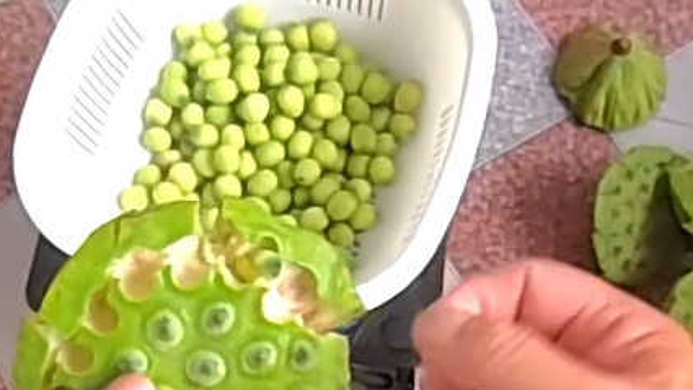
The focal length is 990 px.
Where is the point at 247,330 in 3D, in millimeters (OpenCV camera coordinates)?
(-32, 43, 311)

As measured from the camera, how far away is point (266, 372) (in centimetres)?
31.3

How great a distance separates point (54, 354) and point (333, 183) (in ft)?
1.152

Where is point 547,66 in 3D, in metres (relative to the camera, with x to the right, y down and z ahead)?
(0.181, -0.115, 0.913)

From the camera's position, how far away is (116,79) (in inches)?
25.71

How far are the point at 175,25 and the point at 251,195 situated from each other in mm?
134

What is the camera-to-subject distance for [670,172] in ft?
2.704

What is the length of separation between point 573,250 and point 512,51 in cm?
19.9

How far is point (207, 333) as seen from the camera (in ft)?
1.019

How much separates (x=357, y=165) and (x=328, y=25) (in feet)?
0.333

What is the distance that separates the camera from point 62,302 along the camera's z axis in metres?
0.311

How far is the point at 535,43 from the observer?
923 millimetres

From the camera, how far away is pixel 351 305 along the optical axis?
328 millimetres

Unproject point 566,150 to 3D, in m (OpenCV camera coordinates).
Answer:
(0.195, -0.038, 0.891)

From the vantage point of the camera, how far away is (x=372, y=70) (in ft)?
2.193

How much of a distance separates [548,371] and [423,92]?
402mm

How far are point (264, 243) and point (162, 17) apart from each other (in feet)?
1.287

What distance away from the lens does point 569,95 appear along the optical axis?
898 millimetres
